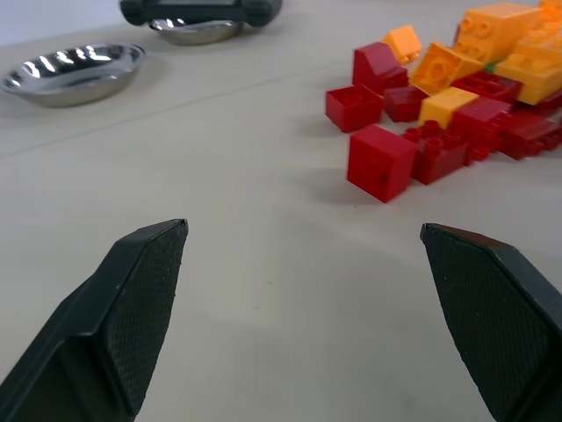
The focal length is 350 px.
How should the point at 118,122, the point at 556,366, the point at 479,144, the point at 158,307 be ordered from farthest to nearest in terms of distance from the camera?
1. the point at 118,122
2. the point at 479,144
3. the point at 158,307
4. the point at 556,366

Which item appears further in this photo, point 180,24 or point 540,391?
point 180,24

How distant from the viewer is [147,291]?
2.86 inches

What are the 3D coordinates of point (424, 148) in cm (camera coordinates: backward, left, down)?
(-19.8, -8.2, -3.7)

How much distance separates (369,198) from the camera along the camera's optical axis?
0.198m

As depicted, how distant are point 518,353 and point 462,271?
0.021 meters

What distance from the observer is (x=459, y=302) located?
0.081 meters

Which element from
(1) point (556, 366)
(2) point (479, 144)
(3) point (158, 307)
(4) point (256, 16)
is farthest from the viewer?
(4) point (256, 16)

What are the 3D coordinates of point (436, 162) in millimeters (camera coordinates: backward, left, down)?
(-196, -88, -28)

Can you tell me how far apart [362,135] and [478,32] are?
144 mm

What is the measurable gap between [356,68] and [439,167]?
0.150 meters

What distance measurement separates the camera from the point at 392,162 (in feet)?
0.587

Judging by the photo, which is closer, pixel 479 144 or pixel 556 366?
pixel 556 366

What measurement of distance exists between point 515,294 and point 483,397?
24 mm

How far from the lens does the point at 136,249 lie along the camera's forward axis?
7.3cm

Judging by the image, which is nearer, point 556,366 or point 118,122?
point 556,366

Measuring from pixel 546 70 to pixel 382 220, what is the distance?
6.50 inches

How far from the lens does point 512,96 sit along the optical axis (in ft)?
0.765

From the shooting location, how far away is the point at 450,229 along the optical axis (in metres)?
0.094

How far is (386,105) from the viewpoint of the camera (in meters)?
0.267

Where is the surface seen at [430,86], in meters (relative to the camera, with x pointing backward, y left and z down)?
(-0.269, -0.117, -0.098)

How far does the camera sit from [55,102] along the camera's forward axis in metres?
0.342

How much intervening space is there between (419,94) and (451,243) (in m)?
0.214
